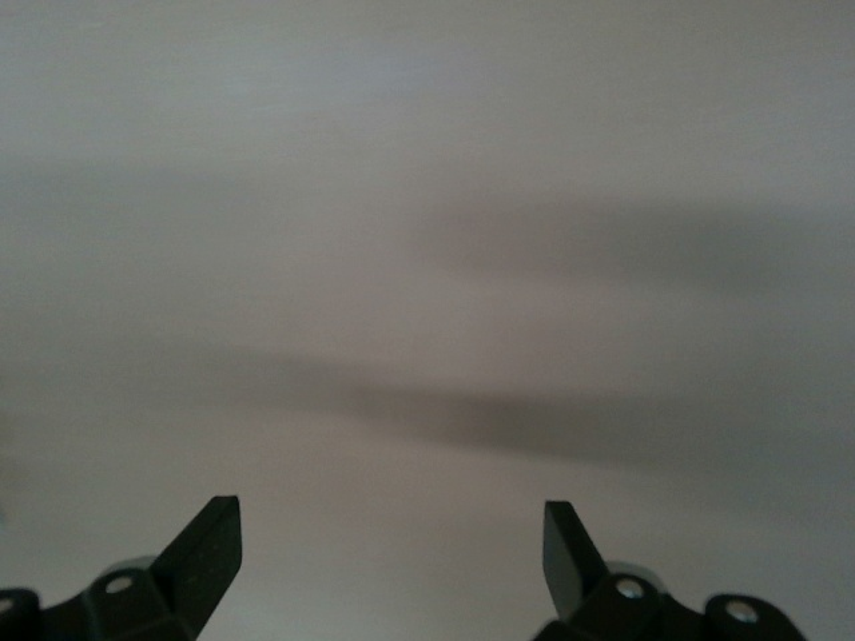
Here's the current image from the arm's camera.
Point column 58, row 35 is 0.0 centimetres above the table.
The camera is 22.2 centimetres above the table.
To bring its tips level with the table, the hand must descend 8.7 centimetres.
